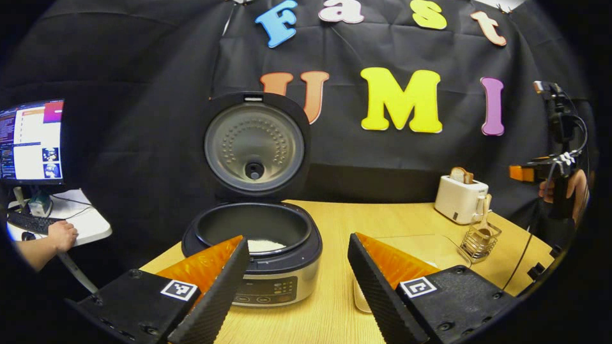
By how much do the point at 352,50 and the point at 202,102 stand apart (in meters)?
0.779

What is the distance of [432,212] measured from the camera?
66.9 centimetres

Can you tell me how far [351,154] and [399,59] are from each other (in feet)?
1.659

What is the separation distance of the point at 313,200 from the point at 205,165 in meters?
0.591

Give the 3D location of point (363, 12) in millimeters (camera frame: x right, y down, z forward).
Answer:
(281, -827, 623)

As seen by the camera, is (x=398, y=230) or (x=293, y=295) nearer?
(x=293, y=295)

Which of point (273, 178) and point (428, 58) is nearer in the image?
point (273, 178)

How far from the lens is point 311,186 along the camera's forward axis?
0.873 meters

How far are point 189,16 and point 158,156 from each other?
84.0 cm

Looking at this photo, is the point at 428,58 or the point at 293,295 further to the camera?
the point at 428,58

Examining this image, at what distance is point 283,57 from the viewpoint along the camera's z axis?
809mm

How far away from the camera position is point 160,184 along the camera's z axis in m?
0.782

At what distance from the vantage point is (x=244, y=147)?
0.377 m

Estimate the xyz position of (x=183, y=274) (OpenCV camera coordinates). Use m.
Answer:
(-0.065, 0.066, 0.081)

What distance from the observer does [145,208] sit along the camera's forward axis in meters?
0.726

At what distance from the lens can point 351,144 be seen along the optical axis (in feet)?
2.603

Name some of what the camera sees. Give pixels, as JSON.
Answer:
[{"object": "wooden table", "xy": [327, 312]}, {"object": "rice cooker", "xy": [253, 254]}]

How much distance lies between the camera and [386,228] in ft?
1.915
